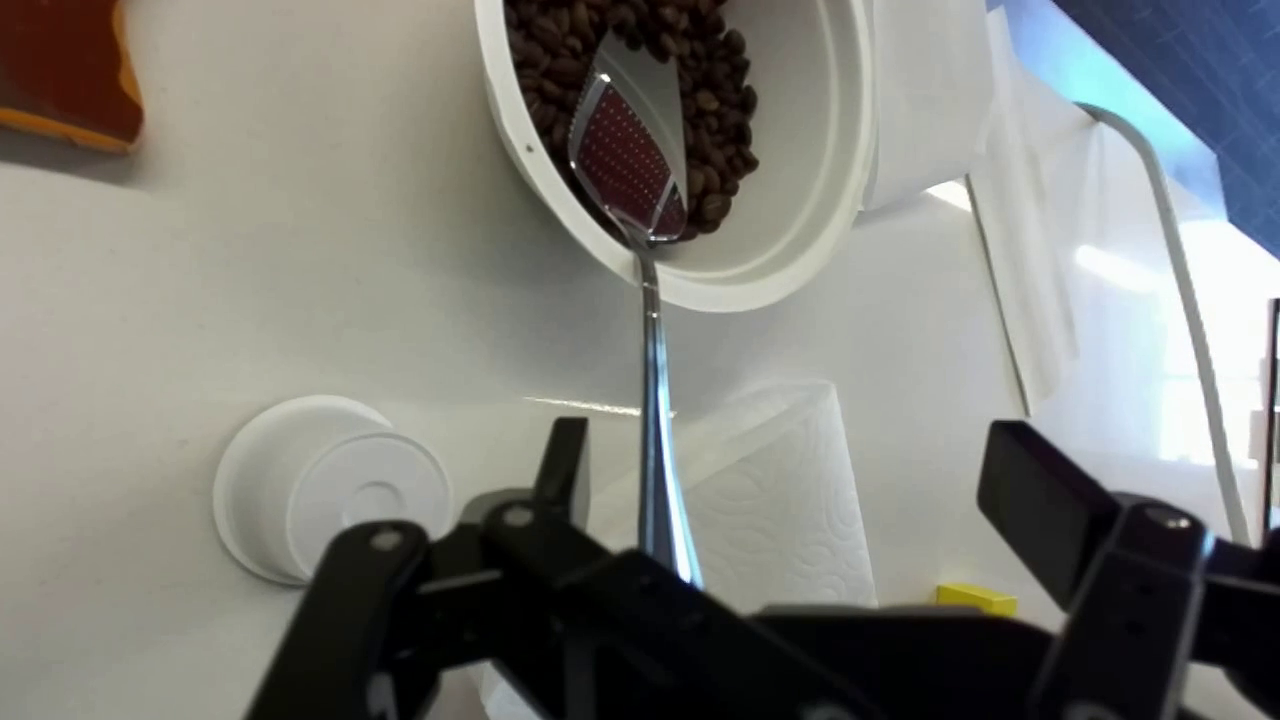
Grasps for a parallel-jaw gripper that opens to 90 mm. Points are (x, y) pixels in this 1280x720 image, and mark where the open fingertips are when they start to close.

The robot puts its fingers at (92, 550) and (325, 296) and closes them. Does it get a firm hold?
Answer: No

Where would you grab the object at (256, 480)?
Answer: [[236, 410], [391, 550]]

